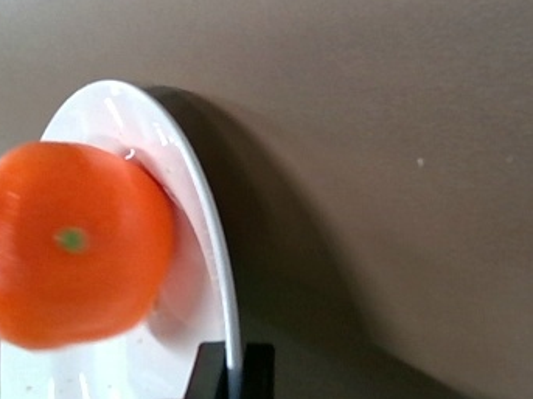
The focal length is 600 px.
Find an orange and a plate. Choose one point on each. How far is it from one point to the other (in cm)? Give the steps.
Orange: pixel (66, 230), depth ≈ 18.9 cm
Plate: pixel (90, 385), depth ≈ 28.1 cm
Gap across the image ≈ 8.6 cm
Depth gap = 28.1 − 18.9 = 9.2 cm
Distance = √(gap across the image² + depth gap²) = √(8.6² + 9.2²) = 12.6 cm
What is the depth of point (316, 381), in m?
0.187
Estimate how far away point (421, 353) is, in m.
0.150
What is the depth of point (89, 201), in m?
0.193
